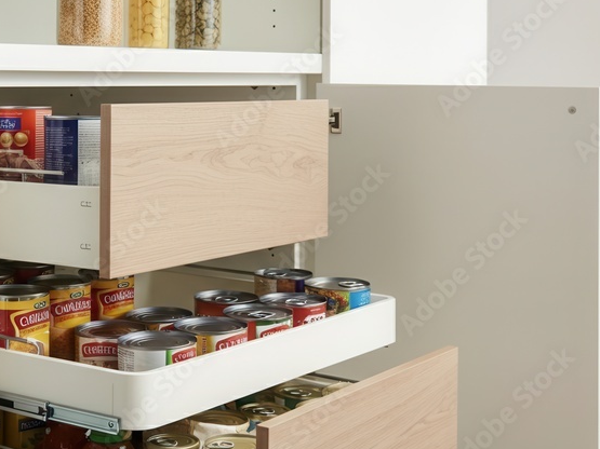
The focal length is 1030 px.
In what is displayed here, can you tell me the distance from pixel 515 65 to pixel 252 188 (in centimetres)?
157

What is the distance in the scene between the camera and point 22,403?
3.81 feet

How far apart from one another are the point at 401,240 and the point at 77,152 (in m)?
0.65

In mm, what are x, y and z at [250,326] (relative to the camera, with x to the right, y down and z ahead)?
(-64, 133, 1330)

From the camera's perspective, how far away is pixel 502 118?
1.56 m

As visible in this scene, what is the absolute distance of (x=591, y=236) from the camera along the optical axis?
1.50 m

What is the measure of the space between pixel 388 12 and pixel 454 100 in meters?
0.34

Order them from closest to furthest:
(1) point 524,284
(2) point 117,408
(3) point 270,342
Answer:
(2) point 117,408, (3) point 270,342, (1) point 524,284

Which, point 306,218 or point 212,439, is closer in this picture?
point 212,439

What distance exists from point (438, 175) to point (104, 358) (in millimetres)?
652

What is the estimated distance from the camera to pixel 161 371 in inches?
44.4

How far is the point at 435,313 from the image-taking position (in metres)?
1.66

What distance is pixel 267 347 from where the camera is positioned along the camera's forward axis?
1293 millimetres

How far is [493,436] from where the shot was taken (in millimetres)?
1616

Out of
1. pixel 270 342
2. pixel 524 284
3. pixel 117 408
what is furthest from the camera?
pixel 524 284

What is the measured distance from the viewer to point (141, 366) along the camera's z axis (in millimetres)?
1149

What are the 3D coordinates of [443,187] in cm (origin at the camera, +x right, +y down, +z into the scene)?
(22, -6, 163)

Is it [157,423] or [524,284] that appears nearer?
[157,423]

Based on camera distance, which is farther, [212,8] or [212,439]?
[212,8]

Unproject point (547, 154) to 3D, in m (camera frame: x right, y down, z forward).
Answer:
(0.35, -0.10, 1.53)

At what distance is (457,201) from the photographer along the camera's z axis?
1.62m

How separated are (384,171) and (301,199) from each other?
0.26 metres

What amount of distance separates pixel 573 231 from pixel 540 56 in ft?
4.21
